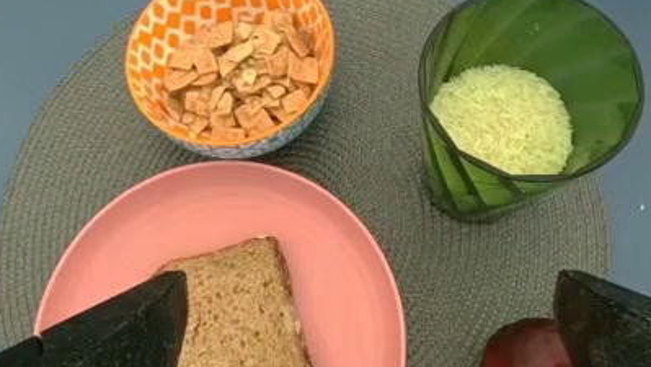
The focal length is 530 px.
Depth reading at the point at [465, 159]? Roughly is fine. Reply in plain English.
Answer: I'd estimate 209 mm.
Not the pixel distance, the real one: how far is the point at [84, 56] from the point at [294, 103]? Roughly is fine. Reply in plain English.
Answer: Straight line: 166 mm.
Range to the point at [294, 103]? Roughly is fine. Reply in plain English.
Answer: Maybe 309 mm.
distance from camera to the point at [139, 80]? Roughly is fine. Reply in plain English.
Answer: That's 301 mm.
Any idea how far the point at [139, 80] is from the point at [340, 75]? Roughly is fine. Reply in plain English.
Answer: Looks like 126 mm.
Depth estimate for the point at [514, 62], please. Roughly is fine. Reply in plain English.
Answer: The depth is 267 mm.
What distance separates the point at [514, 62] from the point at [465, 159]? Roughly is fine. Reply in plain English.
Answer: Approximately 87 mm.
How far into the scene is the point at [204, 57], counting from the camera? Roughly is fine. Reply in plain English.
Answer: Looks like 322 mm.
